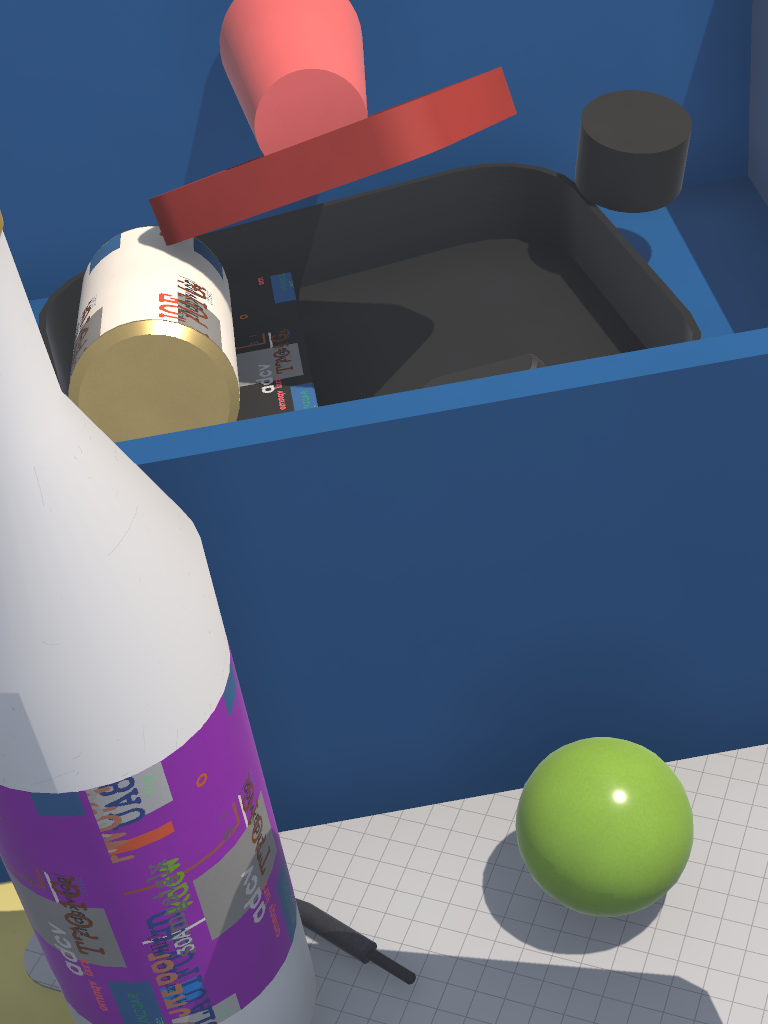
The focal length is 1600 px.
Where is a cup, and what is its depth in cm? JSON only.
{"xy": [294, 67], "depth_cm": 67.2}
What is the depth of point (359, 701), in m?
0.527
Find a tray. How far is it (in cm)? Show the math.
Location: (335, 157)
Opposite edges: (158, 224), (509, 93)
Apparent size = √((509 − 158)² + (224 − 93)²) = 375 px
True size ≈ 15.8 cm
Depth = focal length × true size / apparent size = 1600 × 15.8 / 375 = 67.4 cm
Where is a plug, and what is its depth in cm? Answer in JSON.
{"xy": [349, 940], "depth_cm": 51.7}
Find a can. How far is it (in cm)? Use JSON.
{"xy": [154, 338], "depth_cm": 60.3}
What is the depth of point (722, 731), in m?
0.560
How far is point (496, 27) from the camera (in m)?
0.794
